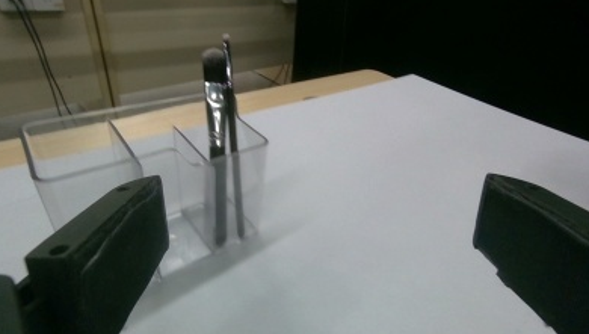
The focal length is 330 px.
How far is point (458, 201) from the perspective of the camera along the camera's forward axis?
1.104ft

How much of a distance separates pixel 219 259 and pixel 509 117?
531 millimetres

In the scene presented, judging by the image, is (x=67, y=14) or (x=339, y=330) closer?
(x=339, y=330)

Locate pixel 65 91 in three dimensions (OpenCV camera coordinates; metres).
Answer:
(-0.865, -0.286, 1.209)

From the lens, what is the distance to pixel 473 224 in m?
0.311

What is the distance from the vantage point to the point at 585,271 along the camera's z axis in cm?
6.4

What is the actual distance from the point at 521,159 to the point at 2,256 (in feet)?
1.773

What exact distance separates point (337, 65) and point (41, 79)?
1.213m

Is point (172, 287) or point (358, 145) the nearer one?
point (172, 287)

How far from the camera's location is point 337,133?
0.426 meters

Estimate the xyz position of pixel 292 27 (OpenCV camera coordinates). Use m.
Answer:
(-0.014, -0.778, 1.828)

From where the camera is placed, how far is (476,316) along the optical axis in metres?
0.230

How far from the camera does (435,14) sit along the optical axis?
110.3 centimetres

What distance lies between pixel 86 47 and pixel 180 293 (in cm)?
130.5

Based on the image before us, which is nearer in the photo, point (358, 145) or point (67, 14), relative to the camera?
point (358, 145)

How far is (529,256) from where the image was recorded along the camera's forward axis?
0.076m

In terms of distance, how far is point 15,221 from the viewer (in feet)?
0.799

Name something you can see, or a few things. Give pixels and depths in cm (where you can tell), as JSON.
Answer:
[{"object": "organizer", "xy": [80, 162]}, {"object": "brushes", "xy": [218, 136], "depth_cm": 23.5}]
